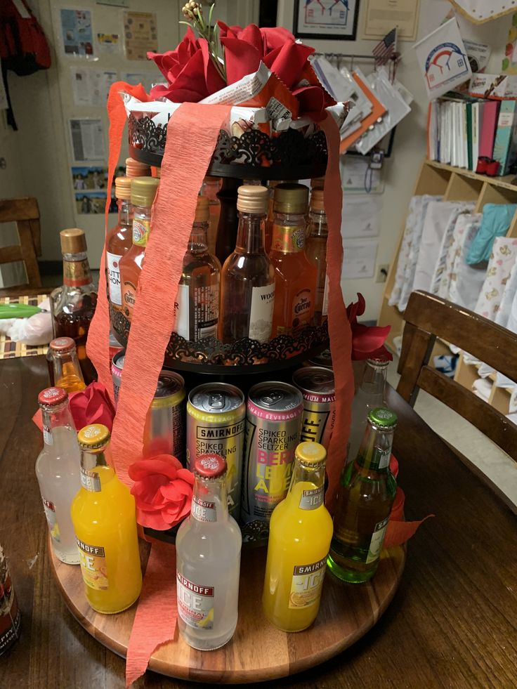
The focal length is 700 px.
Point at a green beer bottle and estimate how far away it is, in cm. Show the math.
Pixel: (364, 503)
Endpoints: (349, 581), (384, 409)
Apparent size = sqrt((384 - 349)^2 + (581 - 409)^2) = 176 px
Actual size ≈ 18.0 cm
Depth = focal length * actual size / apparent size = 700 * 18.0 / 176 = 71.6 cm
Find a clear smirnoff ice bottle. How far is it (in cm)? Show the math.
Pixel: (208, 561)
Endpoints: (206, 650), (211, 454)
Apparent size = sqrt((211 - 206)^2 + (650 - 454)^2) = 196 px
Actual size ≈ 17.6 cm
Depth = focal length * actual size / apparent size = 700 * 17.6 / 196 = 62.9 cm
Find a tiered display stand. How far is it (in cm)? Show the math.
Pixel: (251, 368)
Endpoints: (243, 136), (247, 680)
Apparent size = sqrt((247 - 243)^2 + (680 - 136)^2) = 544 px
Actual size ≈ 52.5 cm
Depth = focal length * actual size / apparent size = 700 * 52.5 / 544 = 67.6 cm
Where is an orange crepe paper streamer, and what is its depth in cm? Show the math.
Pixel: (336, 316)
Endpoints: (331, 116), (331, 510)
Apparent size = 510 - 116 = 394 px
Actual size ≈ 39.7 cm
Depth = focal length * actual size / apparent size = 700 * 39.7 / 394 = 70.5 cm
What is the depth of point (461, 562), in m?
0.77
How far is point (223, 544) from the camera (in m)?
0.63
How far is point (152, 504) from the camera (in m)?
0.68
